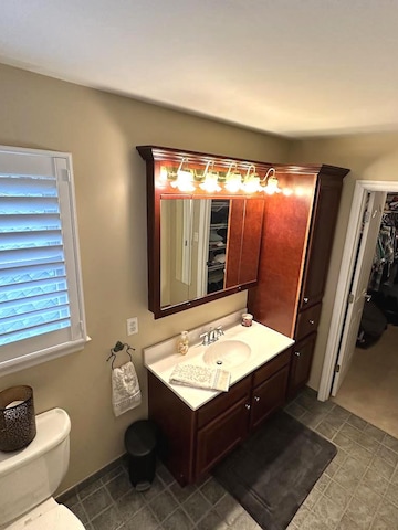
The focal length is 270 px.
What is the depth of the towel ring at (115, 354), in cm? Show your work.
Edge pixels: (116, 342), (116, 367)
Actual size ≈ 15.9 cm
Size in pixels = 367 − 342 = 25 px
Distance from the camera = focal length × actual size / size in pixels = 270 × 15.9 / 25 = 171.7 cm
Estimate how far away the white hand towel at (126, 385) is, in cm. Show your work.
Edge pixels: (120, 365), (128, 411)
Actual size ≈ 29.8 cm
Size in pixels = √((128 − 120)² + (411 − 365)²) = 47 px
Distance from the camera = focal length × actual size / size in pixels = 270 × 29.8 / 47 = 171.2 cm
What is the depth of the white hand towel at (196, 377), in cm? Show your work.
Edge pixels: (171, 372), (230, 380)
Actual size ≈ 37.9 cm
Size in pixels = √((230 − 171)² + (380 − 372)²) = 60 px
Distance from the camera = focal length × actual size / size in pixels = 270 × 37.9 / 60 = 170.6 cm
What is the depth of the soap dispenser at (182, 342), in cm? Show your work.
Edge pixels: (183, 331), (183, 355)
Actual size ≈ 17.7 cm
Size in pixels = 355 − 331 = 24 px
Distance from the camera = focal length × actual size / size in pixels = 270 × 17.7 / 24 = 199.1 cm
